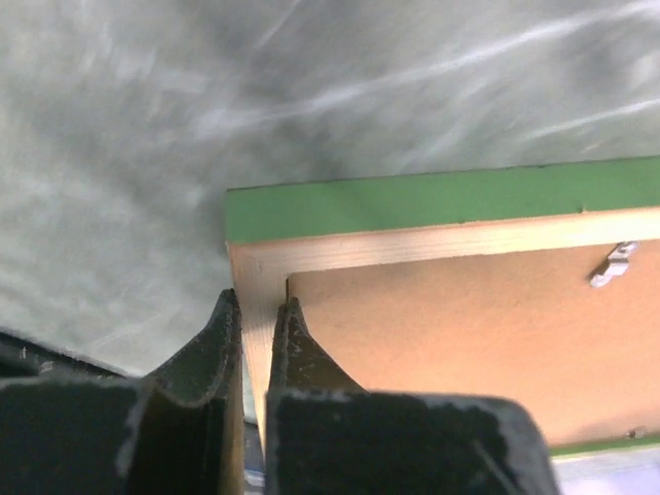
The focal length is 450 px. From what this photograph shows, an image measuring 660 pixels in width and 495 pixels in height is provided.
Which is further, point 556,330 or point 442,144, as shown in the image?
point 556,330

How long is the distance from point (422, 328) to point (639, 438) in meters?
0.31

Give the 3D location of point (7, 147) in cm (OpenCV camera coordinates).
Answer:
(-7.7, -2.4, 9.9)

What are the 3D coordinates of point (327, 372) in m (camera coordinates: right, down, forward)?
(-0.001, 0.023, 0.084)

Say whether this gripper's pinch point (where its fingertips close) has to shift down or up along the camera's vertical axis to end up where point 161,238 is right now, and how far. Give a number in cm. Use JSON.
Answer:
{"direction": "up", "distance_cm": 2.1}

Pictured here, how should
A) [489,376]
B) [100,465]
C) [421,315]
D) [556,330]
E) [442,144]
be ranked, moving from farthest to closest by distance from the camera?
1. [489,376]
2. [556,330]
3. [421,315]
4. [442,144]
5. [100,465]

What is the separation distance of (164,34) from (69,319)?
11.9 centimetres

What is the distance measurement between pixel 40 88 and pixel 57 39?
0.50 inches

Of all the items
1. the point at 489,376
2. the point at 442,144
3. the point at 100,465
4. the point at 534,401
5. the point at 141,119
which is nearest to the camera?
the point at 100,465

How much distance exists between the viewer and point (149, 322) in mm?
168

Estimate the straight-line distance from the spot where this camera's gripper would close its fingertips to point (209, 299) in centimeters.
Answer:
2.9

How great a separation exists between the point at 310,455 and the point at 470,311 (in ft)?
0.52

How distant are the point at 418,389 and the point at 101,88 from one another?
0.655 feet

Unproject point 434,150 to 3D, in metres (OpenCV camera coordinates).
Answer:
(0.028, -0.026, 0.124)

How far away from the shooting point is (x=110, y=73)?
0.297 feet

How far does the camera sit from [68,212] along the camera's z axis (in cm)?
11.8

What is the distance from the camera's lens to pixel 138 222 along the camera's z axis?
4.96 inches

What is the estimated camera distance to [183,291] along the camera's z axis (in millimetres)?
156

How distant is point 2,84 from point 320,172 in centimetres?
7.7

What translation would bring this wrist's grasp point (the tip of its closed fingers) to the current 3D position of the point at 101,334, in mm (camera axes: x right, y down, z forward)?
(-71, 17, 22)

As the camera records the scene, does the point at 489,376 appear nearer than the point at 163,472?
No

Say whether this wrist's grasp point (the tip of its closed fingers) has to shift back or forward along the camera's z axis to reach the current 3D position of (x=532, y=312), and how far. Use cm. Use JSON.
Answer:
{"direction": "forward", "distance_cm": 3.9}

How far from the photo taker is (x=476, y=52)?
104 mm

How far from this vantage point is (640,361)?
0.25 m

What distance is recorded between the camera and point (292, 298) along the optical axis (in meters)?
0.14

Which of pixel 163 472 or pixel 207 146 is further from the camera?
pixel 207 146

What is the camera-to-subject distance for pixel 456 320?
0.18 m
